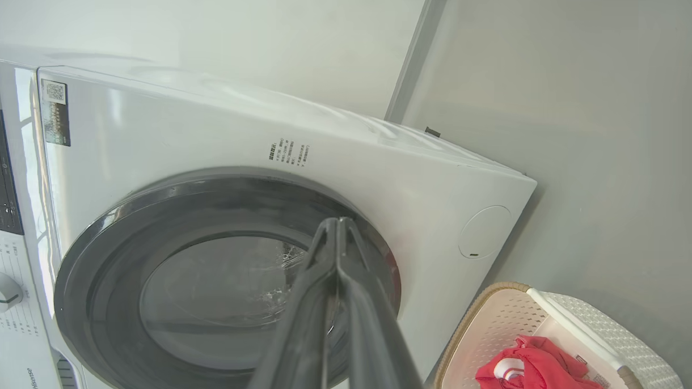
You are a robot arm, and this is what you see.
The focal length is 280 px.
true distance the spot at pixel (648, 125) to the spot at pixel (436, 306) ... 0.46 metres
depth order the spot at pixel (401, 246) vs the spot at pixel (479, 37) - farther ... The spot at pixel (479, 37)
depth order the spot at pixel (648, 125) vs the spot at pixel (436, 306) - farther ... The spot at pixel (436, 306)
distance the spot at pixel (248, 245) to the spot at pixel (479, 37) ... 0.82 metres
